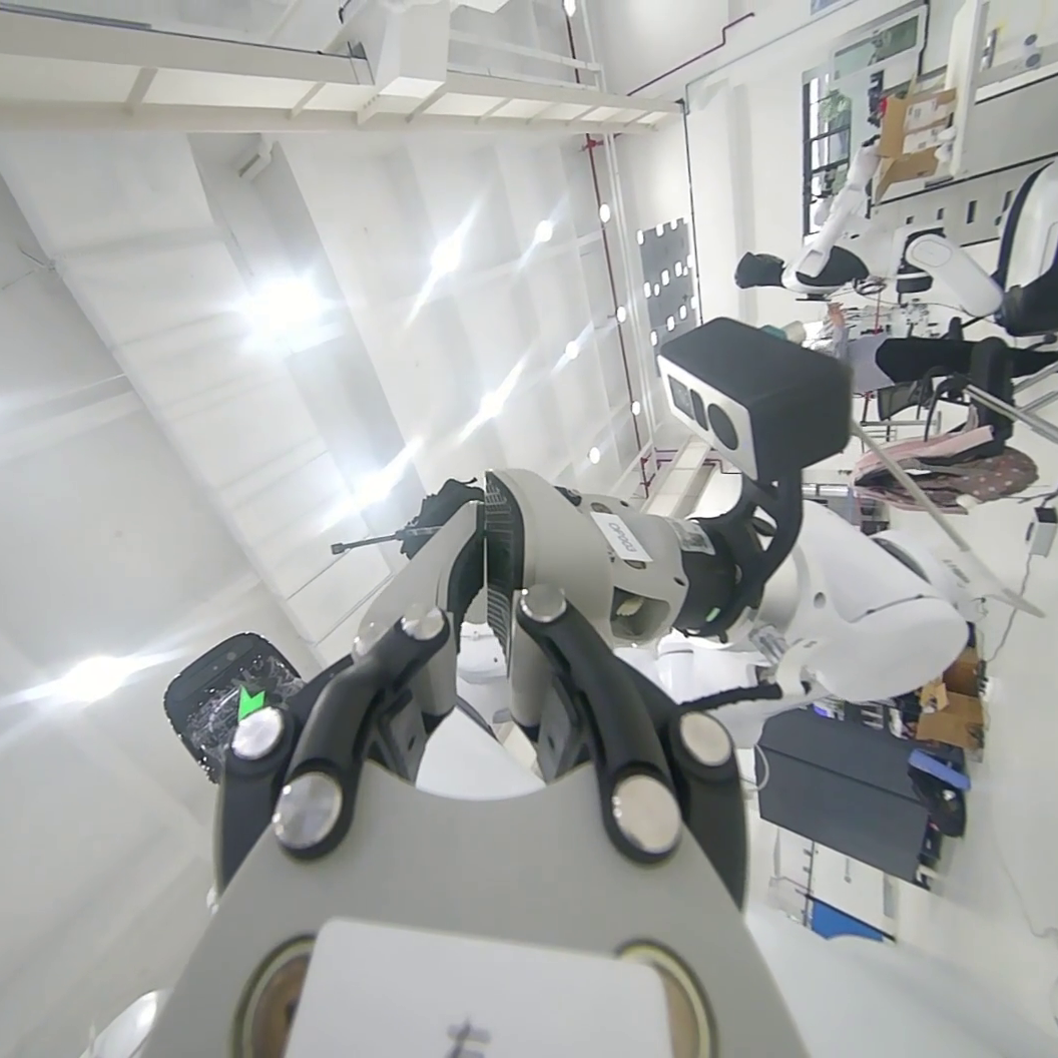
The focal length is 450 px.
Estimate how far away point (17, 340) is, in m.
2.215
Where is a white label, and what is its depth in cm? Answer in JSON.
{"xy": [381, 990], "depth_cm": 4.8}
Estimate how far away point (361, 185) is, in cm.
349.2
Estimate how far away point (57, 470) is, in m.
2.346
